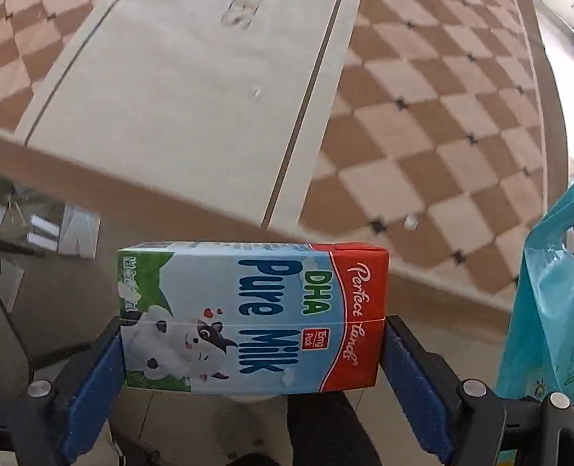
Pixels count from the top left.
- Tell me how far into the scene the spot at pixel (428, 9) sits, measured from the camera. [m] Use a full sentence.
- Relative to the camera, the spot at pixel (428, 9) sits at a depth of 0.319 metres.
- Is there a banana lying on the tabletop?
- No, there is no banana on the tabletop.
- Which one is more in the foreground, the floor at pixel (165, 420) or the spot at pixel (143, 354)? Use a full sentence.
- Of the floor at pixel (165, 420) and the spot at pixel (143, 354), nearest the camera position is the spot at pixel (143, 354).
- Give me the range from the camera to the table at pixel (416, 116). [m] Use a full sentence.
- The camera's distance to the table at pixel (416, 116) comes out to 0.284 metres.
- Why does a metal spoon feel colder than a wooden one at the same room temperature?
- Metal conducts heat away from your hand faster than wood does.
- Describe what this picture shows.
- A gripper holds a red, green, white and blue package with printed text in front of a table with a brown and cream checkered pattern, with a teal plastic-looking item at the right edge.
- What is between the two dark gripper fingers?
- a colourful printed package
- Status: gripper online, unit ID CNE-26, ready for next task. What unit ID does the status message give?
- CNE-26
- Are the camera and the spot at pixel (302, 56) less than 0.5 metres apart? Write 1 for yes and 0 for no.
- 1
